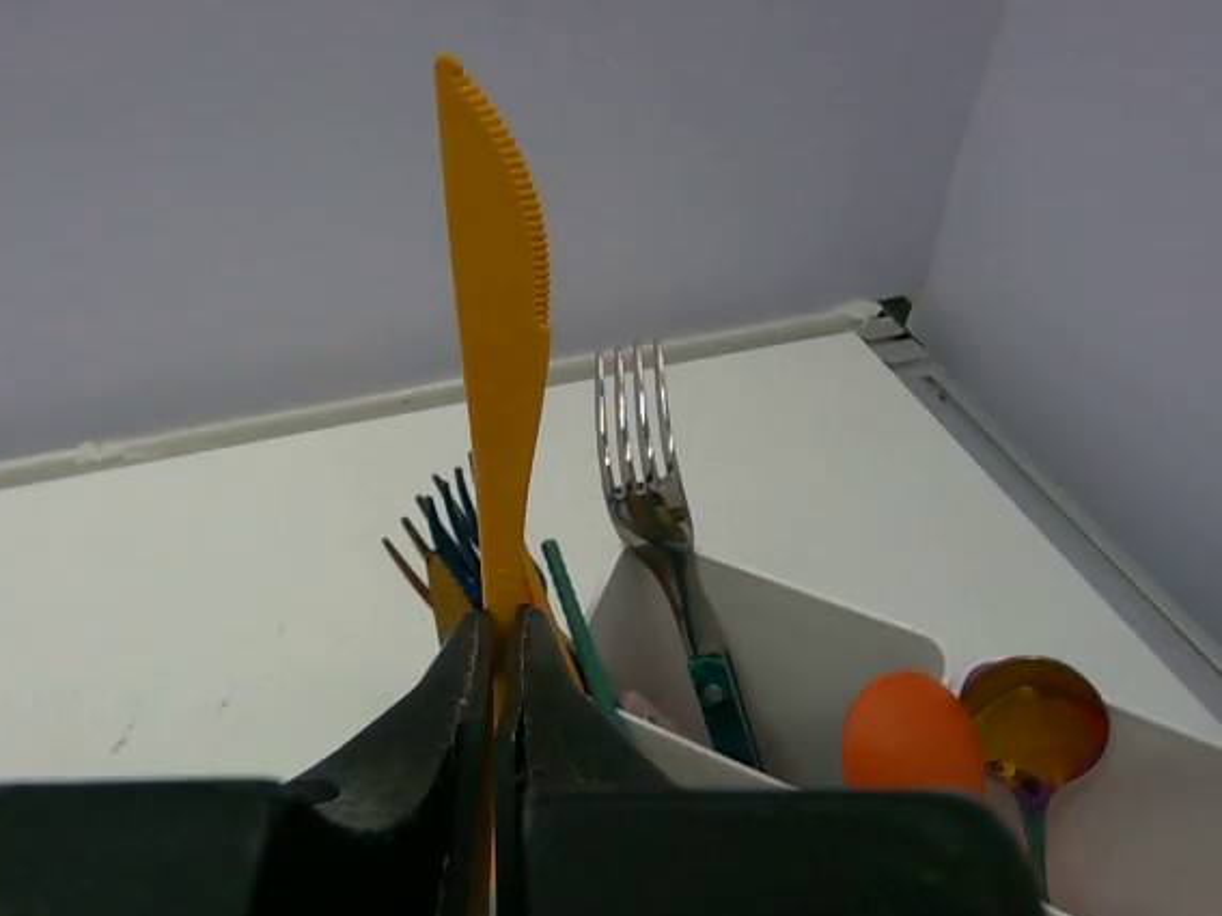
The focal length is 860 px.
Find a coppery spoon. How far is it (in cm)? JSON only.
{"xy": [1033, 718], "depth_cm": 20.5}
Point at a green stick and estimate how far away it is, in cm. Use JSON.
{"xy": [576, 626], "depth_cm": 22.8}
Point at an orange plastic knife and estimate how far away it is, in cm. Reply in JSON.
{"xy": [494, 259], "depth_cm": 12.1}
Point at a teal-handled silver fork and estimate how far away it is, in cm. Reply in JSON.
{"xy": [645, 462], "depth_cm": 24.2}
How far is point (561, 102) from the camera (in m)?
0.447
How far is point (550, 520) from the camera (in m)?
0.448
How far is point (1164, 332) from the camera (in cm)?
41.1
